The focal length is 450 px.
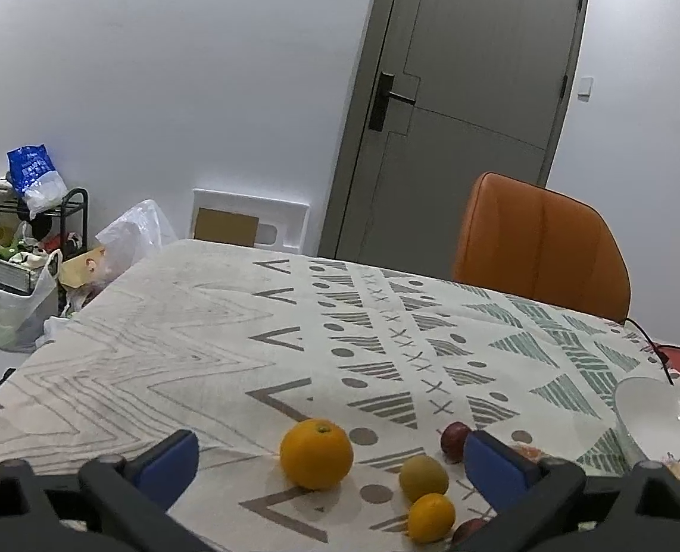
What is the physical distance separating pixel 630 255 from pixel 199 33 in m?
1.683

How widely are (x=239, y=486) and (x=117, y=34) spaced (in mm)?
1792

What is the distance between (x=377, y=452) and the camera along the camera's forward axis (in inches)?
9.79

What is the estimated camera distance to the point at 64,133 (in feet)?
4.910

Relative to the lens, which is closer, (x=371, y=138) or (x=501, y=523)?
(x=501, y=523)

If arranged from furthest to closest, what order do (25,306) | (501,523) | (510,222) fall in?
(25,306), (510,222), (501,523)

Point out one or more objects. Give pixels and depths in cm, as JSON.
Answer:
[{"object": "orange", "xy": [316, 454], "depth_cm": 20.4}]

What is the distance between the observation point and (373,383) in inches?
12.05

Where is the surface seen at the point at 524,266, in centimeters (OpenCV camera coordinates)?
(37.2, -2.6, 84.4)

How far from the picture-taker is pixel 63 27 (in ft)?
4.355

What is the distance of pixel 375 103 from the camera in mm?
1594

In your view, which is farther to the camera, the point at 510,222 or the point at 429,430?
the point at 510,222

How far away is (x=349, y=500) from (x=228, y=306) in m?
0.221

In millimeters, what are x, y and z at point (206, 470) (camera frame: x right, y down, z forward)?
(-69, 98, 203)

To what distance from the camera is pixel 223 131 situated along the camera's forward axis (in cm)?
158.6

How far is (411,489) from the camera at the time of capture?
0.691 feet

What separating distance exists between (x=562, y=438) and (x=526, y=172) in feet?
5.444

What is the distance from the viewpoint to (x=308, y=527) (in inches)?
7.34
